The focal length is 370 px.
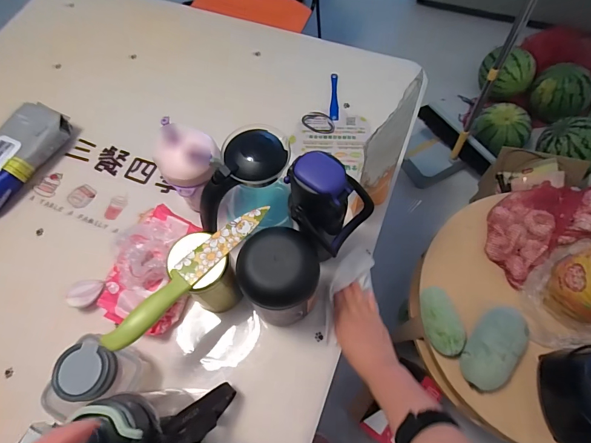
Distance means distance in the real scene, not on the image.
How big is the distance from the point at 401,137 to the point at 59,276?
0.620 metres

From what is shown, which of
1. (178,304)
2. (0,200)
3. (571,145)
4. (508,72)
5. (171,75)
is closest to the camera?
(178,304)

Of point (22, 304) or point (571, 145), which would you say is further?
point (571, 145)

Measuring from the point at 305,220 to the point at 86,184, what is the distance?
0.486 meters

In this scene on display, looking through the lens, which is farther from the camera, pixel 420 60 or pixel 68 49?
pixel 420 60

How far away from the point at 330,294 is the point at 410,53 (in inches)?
73.08

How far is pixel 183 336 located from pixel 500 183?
112.2cm

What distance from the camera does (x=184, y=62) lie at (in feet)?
2.845

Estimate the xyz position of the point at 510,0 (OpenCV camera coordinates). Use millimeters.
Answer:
(850, -876, 1451)

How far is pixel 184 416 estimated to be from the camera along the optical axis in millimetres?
432

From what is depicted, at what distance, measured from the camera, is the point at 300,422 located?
531 millimetres

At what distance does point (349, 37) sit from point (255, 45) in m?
1.487

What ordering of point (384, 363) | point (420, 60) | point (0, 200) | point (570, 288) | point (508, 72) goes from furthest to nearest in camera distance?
point (420, 60)
point (508, 72)
point (570, 288)
point (0, 200)
point (384, 363)

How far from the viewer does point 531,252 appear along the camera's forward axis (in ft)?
2.776

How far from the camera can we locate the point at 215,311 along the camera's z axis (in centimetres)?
58.4

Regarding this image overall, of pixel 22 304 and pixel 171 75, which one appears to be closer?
pixel 22 304

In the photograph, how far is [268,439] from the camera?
525mm

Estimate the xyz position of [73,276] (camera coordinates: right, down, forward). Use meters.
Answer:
(-0.388, 0.097, 0.641)

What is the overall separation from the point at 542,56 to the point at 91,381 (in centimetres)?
185.7

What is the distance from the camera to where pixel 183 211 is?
674 mm

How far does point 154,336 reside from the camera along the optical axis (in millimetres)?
570

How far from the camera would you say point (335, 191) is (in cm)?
43.3

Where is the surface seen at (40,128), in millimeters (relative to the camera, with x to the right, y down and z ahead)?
(-482, -176, 692)
